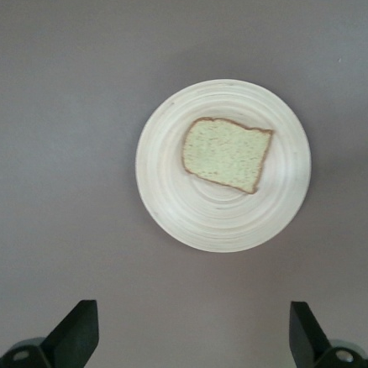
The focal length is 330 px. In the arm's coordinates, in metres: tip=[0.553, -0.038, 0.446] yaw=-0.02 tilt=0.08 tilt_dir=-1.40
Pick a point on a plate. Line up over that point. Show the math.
Plate: pixel (170, 194)
Where the gripper would land: (205, 191)
Error right in the image ≈ -0.063 m
Error up in the image ≈ -0.002 m
Image right, in the arm's axes = (cos(yaw), sin(yaw)) = (cos(-0.02), sin(-0.02)) = (1.000, -0.020)
Image up, in the arm's axes = (-sin(yaw), cos(yaw)) = (0.020, 1.000)
Move = error right · image right + error up · image up = -0.063 · (1.000, -0.020) + (-0.002) · (0.020, 1.000) = (-0.063, -0.001) m
Goal = tip + move = (0.553, -0.038) + (-0.063, -0.001) = (0.490, -0.039) m
Length of the move = √((-0.063)² + (-0.001)²) = 0.063 m
Lined up before moving (within 0.02 m)? 0.063 ≥ 0.02, so no
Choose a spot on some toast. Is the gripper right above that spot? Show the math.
Toast: pixel (227, 154)
Where the gripper would land: (205, 191)
Error right in the image ≈ 0.042 m
Error up in the image ≈ 0.067 m
Image right, in the arm's axes = (cos(yaw), sin(yaw)) = (cos(-0.02), sin(-0.02)) = (1.000, -0.020)
Image up, in the arm's axes = (-sin(yaw), cos(yaw)) = (0.020, 1.000)
Move = error right · image right + error up · image up = 0.042 · (1.000, -0.020) + 0.067 · (0.020, 1.000) = (0.043, 0.066) m
Goal = tip + move = (0.553, -0.038) + (0.043, 0.066) = (0.596, 0.028) m
Length of the move = √(0.043² + 0.066²) = 0.079 m
Lined up (within 0.02 m)? 0.079 ≥ 0.02, so no
